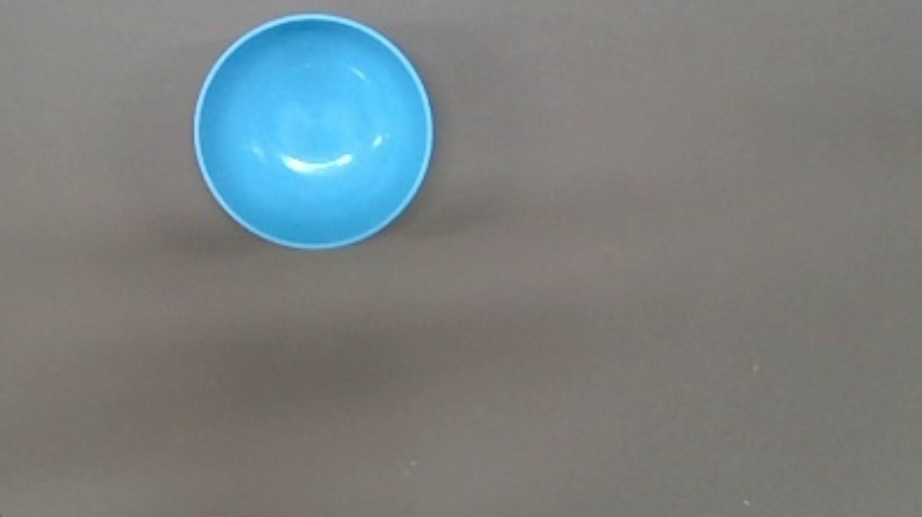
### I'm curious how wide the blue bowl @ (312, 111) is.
My estimate is 13.5 cm.

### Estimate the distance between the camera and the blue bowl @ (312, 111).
It's about 54.5 cm away.

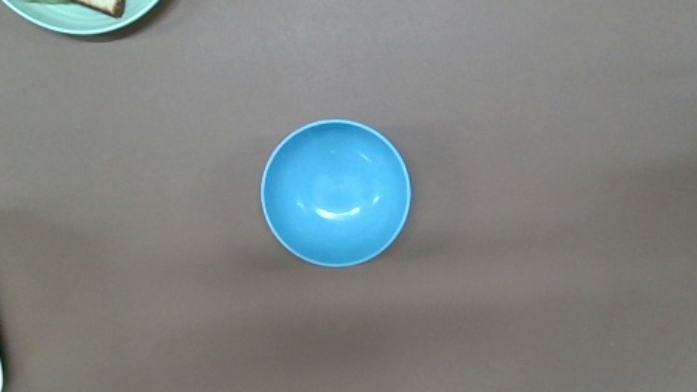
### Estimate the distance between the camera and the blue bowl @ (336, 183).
It's about 54.8 cm away.

